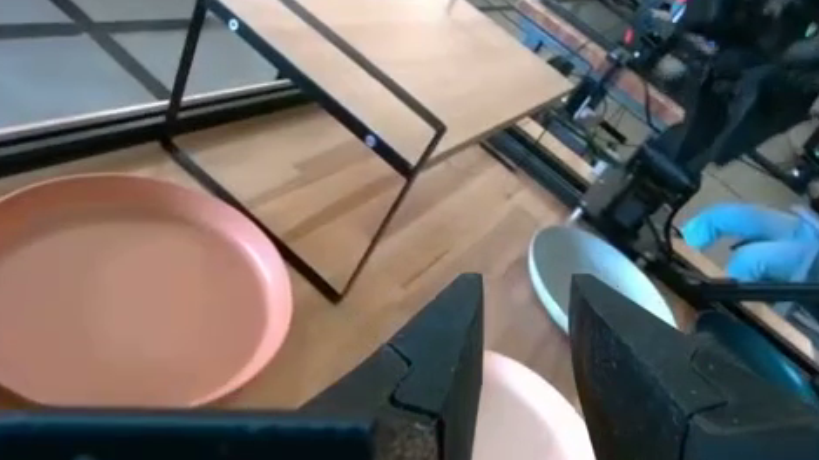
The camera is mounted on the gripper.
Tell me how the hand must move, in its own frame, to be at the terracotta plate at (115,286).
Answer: Left by 24.2cm, then down by 11.6cm, then forward by 21.7cm.
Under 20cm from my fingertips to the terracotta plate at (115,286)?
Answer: No.
